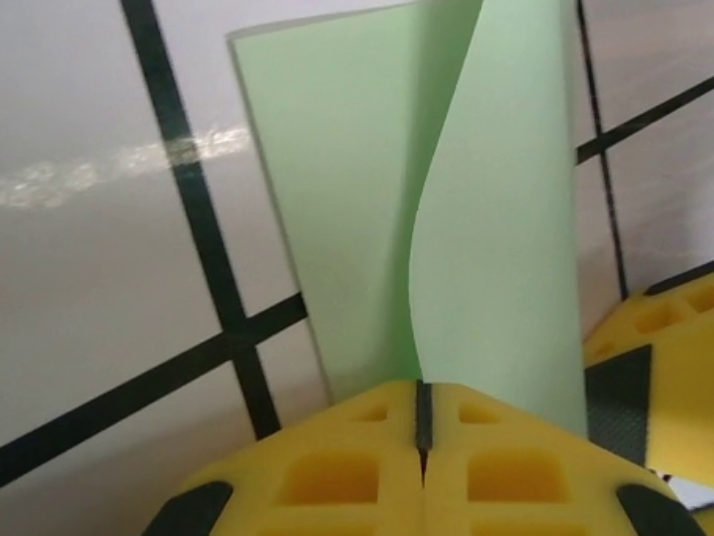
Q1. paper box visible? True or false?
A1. false

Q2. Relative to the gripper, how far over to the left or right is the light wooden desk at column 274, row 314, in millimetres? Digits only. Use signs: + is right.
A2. no light wooden desk in view

Q3. Determine if the end effector, advanced 40 mm along its pointing direction, would still be short of the paper at column 496, row 170. True or false?
A3. false

